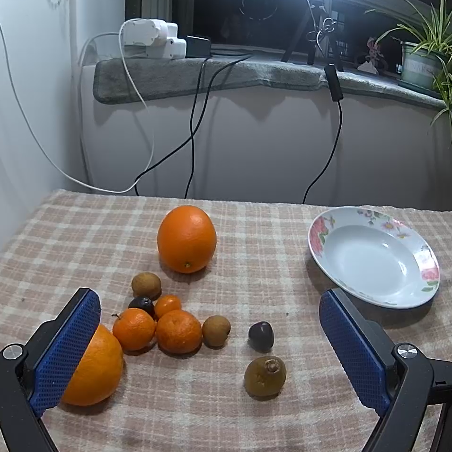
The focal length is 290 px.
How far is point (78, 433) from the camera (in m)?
0.153
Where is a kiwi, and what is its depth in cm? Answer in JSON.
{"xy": [266, 372], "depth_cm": 18.7}
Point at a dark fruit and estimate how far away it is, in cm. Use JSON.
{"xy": [261, 332], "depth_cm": 23.0}
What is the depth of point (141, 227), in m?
0.375
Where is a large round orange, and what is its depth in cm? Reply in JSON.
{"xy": [187, 238], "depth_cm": 28.8}
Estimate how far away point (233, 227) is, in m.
0.383
